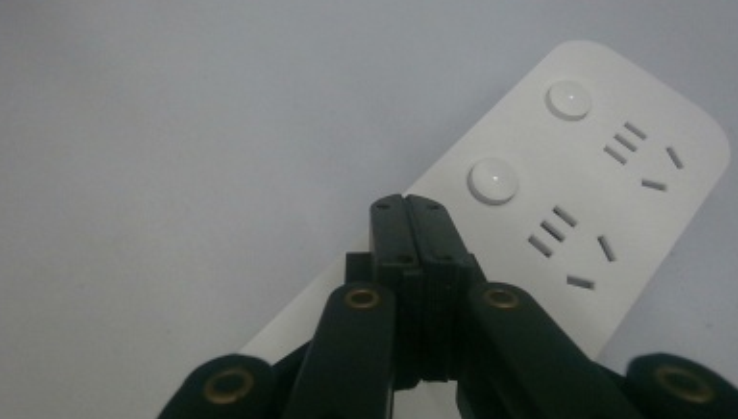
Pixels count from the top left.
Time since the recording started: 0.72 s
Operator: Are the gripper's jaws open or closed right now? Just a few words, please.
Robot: Closed, fingertips together
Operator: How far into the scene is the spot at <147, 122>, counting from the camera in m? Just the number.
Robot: 0.161
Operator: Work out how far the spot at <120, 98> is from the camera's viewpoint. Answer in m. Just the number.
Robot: 0.164
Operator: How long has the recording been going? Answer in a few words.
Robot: 0.72 s
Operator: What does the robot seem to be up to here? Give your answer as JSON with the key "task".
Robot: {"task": "probably pressing a button on a power strip"}
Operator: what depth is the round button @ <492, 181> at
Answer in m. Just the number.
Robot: 0.125
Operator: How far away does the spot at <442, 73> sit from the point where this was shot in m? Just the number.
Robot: 0.180
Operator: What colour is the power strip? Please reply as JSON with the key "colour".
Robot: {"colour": "white"}
